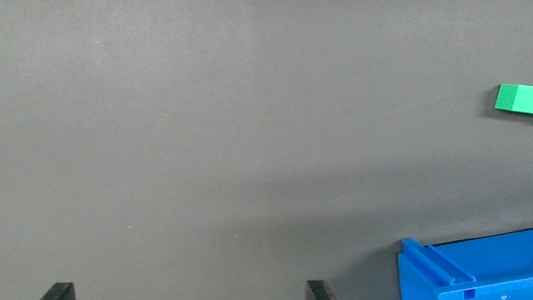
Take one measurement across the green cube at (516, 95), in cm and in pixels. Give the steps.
Real span ~ 3.8 cm
Edge pixels: (515, 112), (518, 84)
Span in the image = sqrt((518 - 515)**2 + (112 - 84)**2) = 28 px
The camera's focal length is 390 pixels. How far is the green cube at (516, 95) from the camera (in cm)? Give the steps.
Distance from the camera = focal length * real span / span in the image = 390 * 3.8 / 28 = 52.9 cm
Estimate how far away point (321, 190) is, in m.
0.571
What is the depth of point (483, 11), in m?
0.529
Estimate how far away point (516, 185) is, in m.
0.571
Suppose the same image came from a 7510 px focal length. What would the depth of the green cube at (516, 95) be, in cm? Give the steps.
Distance from the camera = focal length * real span / span in the image = 7510 * 3.8 / 28 = 1019.2 cm
